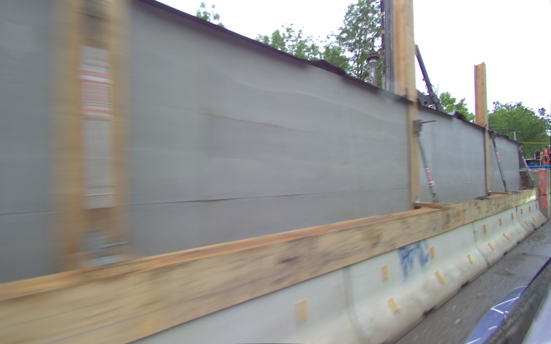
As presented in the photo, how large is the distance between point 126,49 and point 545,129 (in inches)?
2788

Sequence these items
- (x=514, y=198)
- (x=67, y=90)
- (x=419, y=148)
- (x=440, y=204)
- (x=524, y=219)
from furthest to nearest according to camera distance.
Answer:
(x=524, y=219) → (x=514, y=198) → (x=440, y=204) → (x=419, y=148) → (x=67, y=90)

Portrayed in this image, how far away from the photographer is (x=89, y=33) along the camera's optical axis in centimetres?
157

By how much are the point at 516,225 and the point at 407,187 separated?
4.46 meters

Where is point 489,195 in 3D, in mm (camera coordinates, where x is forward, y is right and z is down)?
(5768, 4414, 521)

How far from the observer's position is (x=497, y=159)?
24.4 feet

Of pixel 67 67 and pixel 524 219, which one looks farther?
pixel 524 219

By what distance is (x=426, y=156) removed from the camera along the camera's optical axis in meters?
4.54

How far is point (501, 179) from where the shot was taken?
763 centimetres

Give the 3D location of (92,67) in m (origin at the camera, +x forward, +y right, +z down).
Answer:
(1.53, -0.96, -0.52)

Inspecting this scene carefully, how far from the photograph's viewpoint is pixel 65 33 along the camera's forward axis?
5.07ft

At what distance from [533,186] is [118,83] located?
12.2m

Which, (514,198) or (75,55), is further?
(514,198)

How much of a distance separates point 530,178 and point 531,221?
3.11m

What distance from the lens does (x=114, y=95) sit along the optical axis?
1719 mm

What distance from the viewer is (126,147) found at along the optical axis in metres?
1.74

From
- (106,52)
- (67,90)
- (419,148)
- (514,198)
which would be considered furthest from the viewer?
(514,198)

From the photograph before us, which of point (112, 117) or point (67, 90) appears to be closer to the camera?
point (67, 90)

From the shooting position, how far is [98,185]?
1.63 meters

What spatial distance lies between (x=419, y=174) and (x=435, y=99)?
1322 cm

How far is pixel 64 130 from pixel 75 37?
0.50m

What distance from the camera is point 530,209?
305 inches

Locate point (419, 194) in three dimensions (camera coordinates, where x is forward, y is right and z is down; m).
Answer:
(4.24, 2.21, 0.37)
